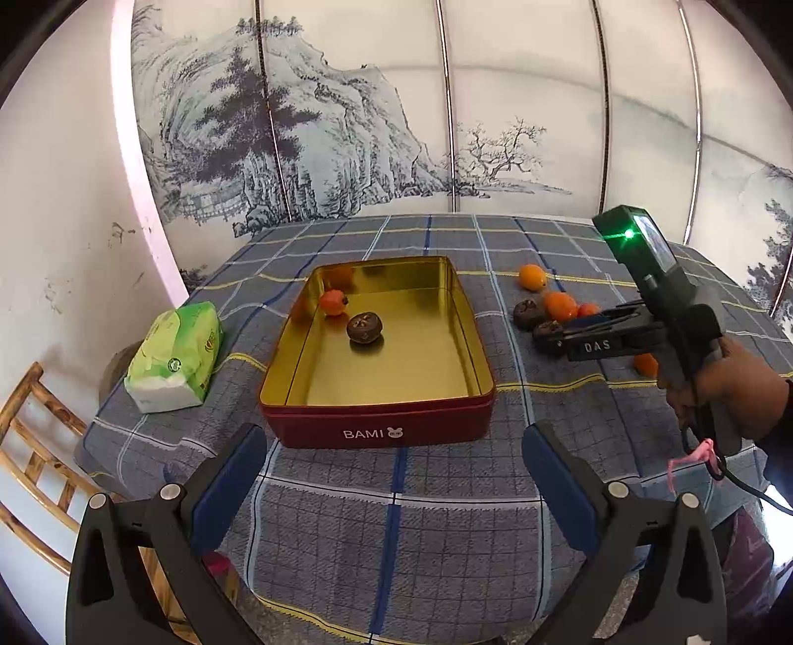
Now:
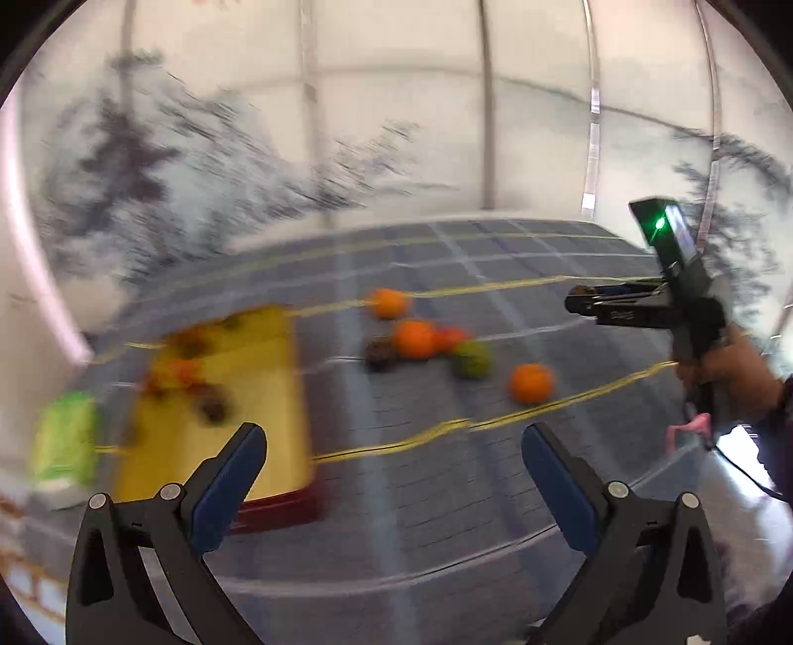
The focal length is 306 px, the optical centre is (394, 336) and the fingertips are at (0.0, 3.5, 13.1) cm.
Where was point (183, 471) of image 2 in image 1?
[331, 385]
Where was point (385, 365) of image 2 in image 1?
[533, 324]
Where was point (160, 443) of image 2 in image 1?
[302, 359]
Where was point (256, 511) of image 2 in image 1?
[436, 413]
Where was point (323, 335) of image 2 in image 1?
[471, 293]
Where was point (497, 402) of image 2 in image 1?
[625, 369]
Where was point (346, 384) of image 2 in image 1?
[498, 334]
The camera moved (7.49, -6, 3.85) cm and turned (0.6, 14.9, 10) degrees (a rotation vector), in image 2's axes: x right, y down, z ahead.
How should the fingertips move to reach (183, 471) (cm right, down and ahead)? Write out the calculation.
In image 1: (331, 385)
Lens distortion: too large to triangulate
Depth ≈ 21.5 cm
Right of the camera ≈ -19.7 cm
Down from the camera ≈ 12.5 cm
Offset = (right, down, depth) - fingertips = (-19.7, 12.5, 21.5) - (0.0, 3.5, 13.1) = (-19.7, 9.0, 8.4) cm
Would closing now pinch that exact spot? no
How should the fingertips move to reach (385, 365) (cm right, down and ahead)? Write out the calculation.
In image 1: (533, 324)
Lens distortion: too large to triangulate
Depth ≈ 30.8 cm
Right of the camera = (x - centre x) × depth / focal length = (385 - 394) × 30.8 / 306 = -0.9 cm
Down from the camera = (y - centre y) × depth / focal length = (365 - 336) × 30.8 / 306 = 2.9 cm
Offset = (right, down, depth) - fingertips = (-0.9, 2.9, 30.8) - (0.0, 3.5, 13.1) = (-0.9, -0.6, 17.7) cm
Would closing now pinch that exact spot? no
